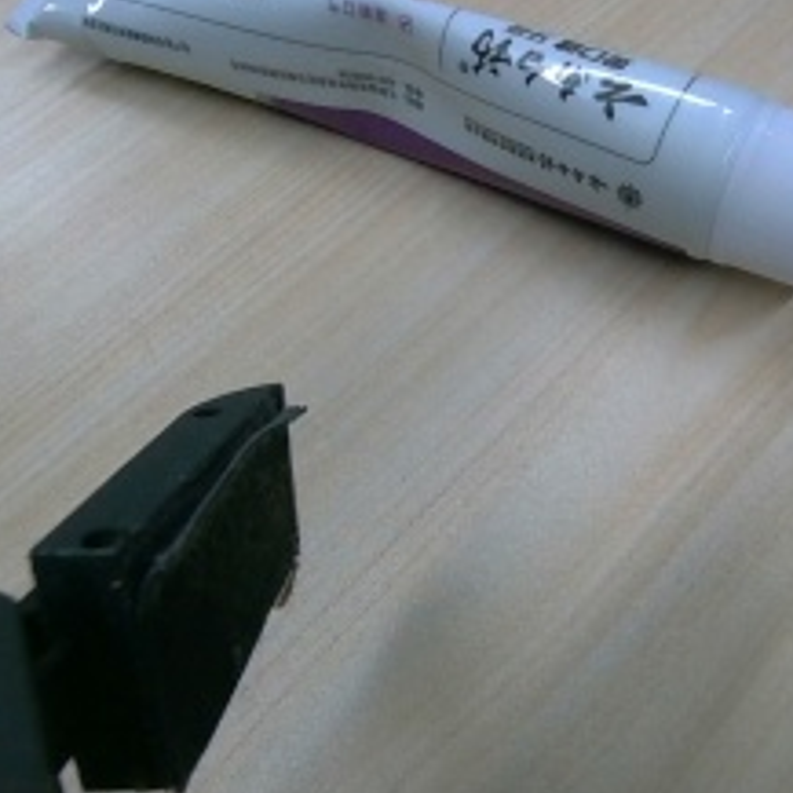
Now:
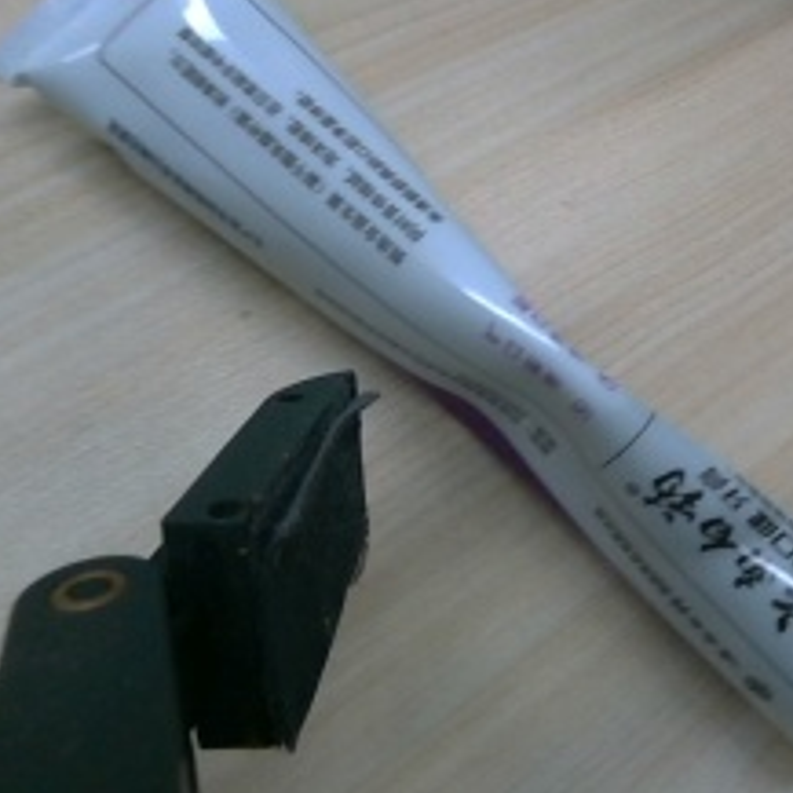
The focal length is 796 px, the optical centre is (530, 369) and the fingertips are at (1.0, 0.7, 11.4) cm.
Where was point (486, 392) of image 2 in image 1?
[364, 80]
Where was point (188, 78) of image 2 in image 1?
out of view
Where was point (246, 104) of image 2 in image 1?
out of view
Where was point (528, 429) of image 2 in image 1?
[403, 95]
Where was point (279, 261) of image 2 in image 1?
[202, 55]
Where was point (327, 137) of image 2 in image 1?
out of view
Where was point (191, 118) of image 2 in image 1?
out of view
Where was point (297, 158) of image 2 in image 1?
out of view
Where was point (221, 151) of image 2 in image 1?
out of view
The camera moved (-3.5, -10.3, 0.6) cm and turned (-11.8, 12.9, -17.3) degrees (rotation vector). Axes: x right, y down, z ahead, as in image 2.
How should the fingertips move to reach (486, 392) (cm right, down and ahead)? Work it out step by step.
In image 1: (364, 80)
Lens distortion: small
With the camera's turn undone = (364, 80) rotated by (11.8, -12.9, 17.3) degrees = (277, -225)
Disparity in y = -225 − 392 = -617 px
Pixels from centre = -225 − 369 = -594 px
Depth = (focal length × move down − pixels from centre × move ahead) ÷ disparity = (796 × (-10.3) − (-594) × 0.6) ÷ (-617) = (-8198.8 − (-356.4)) ÷ (-617) = -7842.4 ÷ (-617) = 12.7 cm
Right of the camera = (x − centre x) × depth ÷ focal length = (486 − 530) × 12.7 ÷ 796 = -0.7 cm
Down from the camera = (y − centre y) × depth ÷ focal length = (392 − 369) × 12.7 ÷ 796 = 0.4 cm
From the fingertips = (right, down, depth) − fingertips = (-0.7, 0.4, 12.7) − (1.0, 0.7, 11.4) = (-1.7, -0.3, 1.3) cm
Between the fingers? maybe
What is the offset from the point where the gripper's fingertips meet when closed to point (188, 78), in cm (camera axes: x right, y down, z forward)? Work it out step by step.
In image 1: out of view, so can't triangulate
Depth by eye ≈ 12.2 cm
Right of the camera = (x − centre x) × depth ÷ focal length = (188 − 530) × 12.2 ÷ 796 = -5.2 cm
Down from the camera = (y − centre y) × depth ÷ focal length = (78 − 369) × 12.2 ÷ 796 = -4.5 cm
From the fingertips = (right, down, depth) − fingertips = (-5.2, -4.5, 12.2) − (1.0, 0.7, 11.4) = (-6.2, -5.2, 0.8) cm
Between the fingers? no
